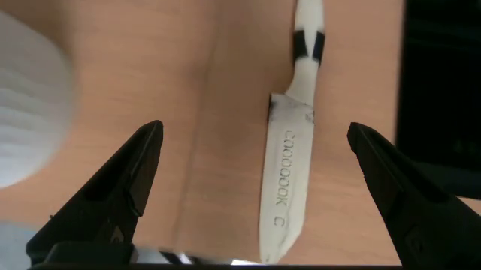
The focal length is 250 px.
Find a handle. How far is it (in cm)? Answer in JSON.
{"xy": [308, 43], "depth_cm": 25.2}
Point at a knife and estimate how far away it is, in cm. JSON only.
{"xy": [291, 111], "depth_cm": 24.2}
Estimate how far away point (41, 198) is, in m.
0.24
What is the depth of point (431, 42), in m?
0.27
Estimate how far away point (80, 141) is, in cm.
25.0
